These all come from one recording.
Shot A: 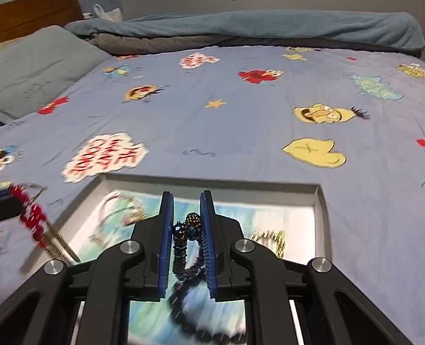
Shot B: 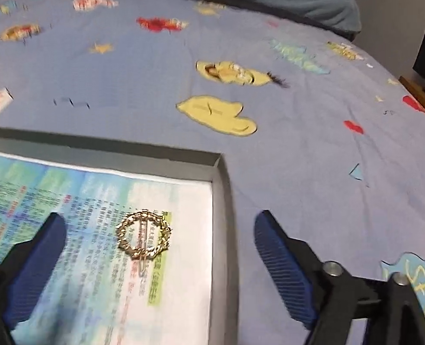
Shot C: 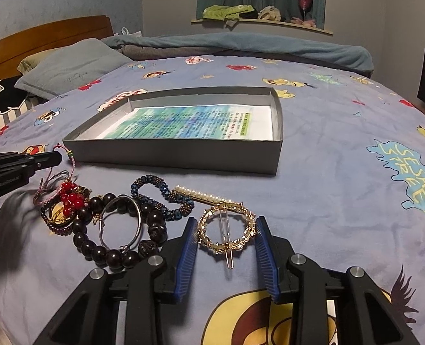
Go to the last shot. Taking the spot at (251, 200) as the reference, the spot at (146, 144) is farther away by 3.0cm.
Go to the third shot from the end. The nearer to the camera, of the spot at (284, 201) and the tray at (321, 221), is the tray at (321, 221).
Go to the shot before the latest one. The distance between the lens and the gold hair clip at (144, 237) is 18.7cm.
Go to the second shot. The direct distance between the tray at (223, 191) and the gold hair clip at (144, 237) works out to 6.8cm.
